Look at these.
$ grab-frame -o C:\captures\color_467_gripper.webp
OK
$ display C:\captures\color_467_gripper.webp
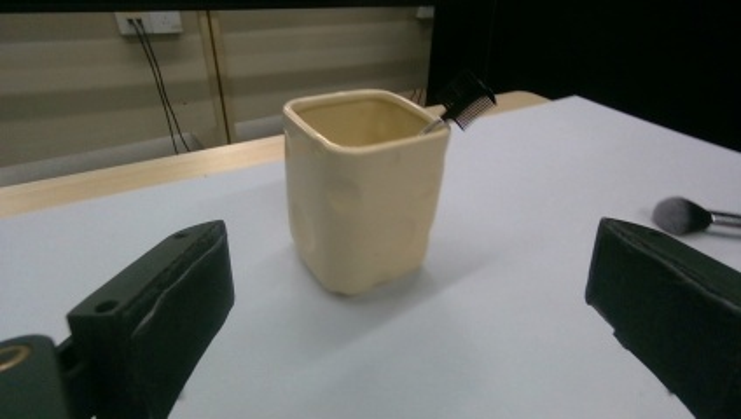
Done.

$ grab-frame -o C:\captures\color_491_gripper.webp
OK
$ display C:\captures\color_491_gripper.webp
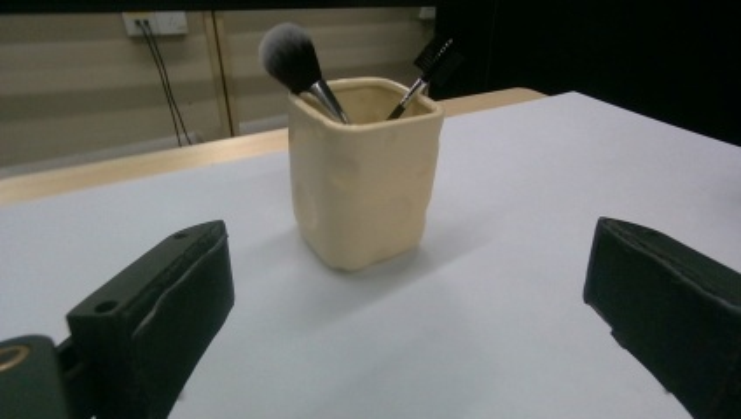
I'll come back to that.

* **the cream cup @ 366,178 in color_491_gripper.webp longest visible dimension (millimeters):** 134
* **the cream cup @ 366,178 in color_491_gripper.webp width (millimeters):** 95
